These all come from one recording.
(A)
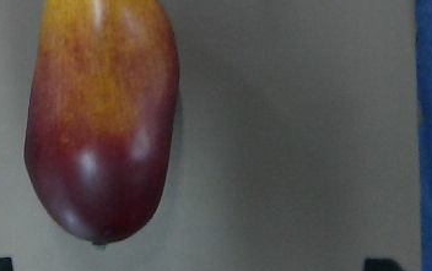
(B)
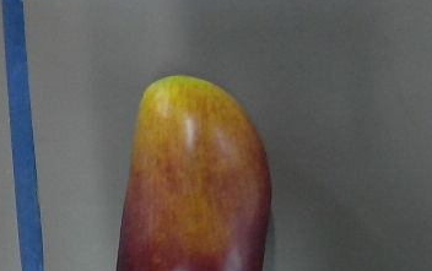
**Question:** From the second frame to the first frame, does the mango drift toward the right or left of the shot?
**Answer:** Left

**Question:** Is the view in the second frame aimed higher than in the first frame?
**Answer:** Yes

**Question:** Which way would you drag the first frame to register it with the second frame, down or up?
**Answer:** Down

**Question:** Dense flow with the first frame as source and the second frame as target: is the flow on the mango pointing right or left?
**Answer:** Right

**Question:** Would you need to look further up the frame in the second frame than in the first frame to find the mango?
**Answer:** No

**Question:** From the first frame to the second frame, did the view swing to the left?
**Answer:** Yes

